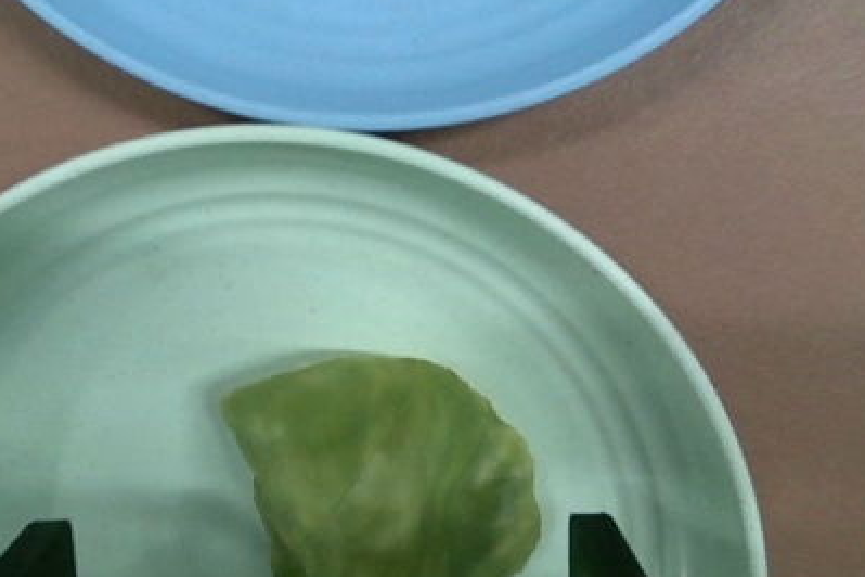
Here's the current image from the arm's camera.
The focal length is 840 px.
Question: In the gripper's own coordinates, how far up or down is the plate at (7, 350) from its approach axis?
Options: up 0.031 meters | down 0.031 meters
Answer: up 0.031 meters

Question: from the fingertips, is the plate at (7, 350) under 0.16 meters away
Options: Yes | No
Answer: Yes

